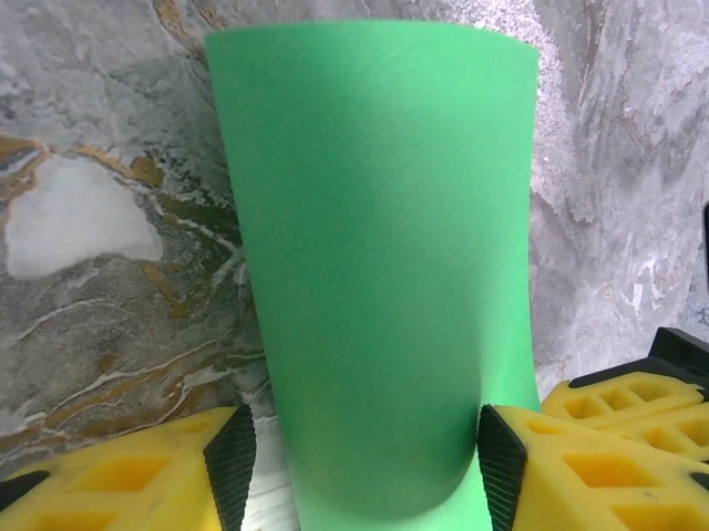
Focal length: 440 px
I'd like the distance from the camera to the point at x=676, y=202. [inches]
14
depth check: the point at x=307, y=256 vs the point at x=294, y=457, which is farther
point at x=294, y=457
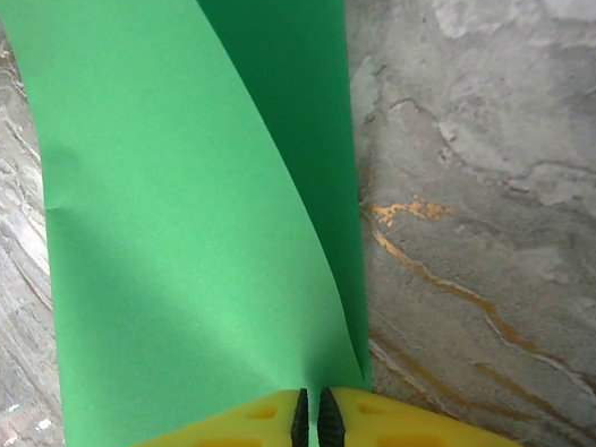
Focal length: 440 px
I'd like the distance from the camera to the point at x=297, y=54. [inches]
3
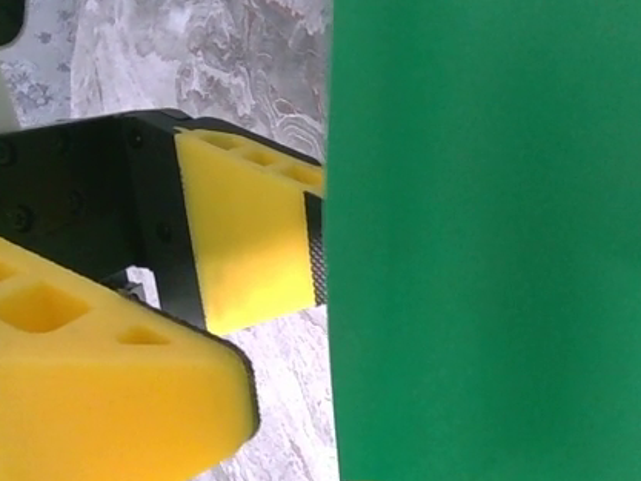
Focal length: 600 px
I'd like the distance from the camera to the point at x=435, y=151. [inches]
6
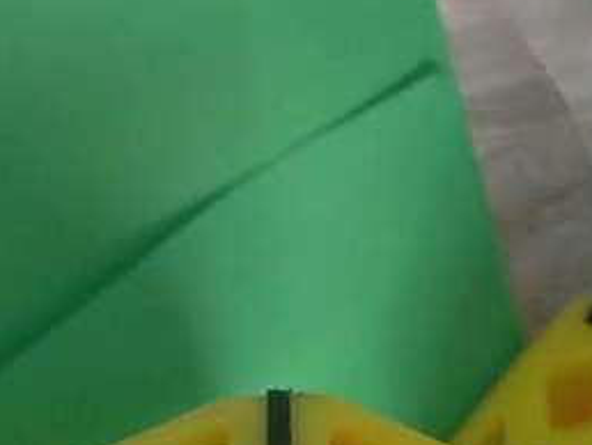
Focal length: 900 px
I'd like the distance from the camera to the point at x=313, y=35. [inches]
4
